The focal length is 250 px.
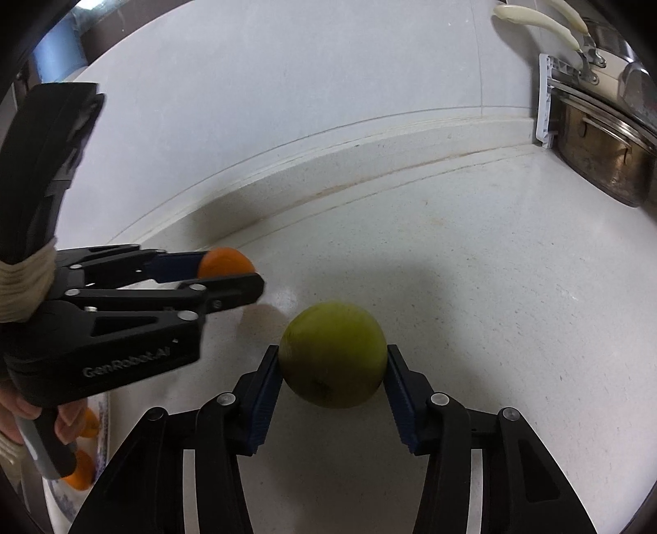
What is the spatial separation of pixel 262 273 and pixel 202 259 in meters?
0.058

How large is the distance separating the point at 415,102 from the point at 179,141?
244mm

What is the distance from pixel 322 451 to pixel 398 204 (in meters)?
0.203

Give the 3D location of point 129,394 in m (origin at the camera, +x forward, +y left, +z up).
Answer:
(0.147, 0.171, -0.094)

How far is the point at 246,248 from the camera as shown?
0.227 metres

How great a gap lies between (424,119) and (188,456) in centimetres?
37.0

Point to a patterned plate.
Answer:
[62,497]

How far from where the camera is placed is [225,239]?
0.792 feet

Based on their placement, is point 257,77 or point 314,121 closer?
point 257,77

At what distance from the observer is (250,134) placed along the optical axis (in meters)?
0.197

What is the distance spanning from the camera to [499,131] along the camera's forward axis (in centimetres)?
24.8

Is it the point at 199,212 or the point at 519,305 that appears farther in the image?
the point at 199,212

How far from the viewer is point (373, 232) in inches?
7.92

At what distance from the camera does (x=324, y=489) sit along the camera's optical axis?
9.3 cm

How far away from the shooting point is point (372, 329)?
9.9 centimetres

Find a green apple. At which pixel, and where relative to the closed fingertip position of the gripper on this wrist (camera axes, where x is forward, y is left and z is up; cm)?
(334,353), offset (-3.7, 0.0, 1.0)

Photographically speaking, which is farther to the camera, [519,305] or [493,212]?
[493,212]

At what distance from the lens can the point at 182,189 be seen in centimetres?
20.7

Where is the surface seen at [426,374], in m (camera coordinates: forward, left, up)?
(0.122, -0.050, -0.048)

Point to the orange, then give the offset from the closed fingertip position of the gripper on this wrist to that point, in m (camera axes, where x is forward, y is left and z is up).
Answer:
[225,263], offset (0.020, 0.069, 0.049)
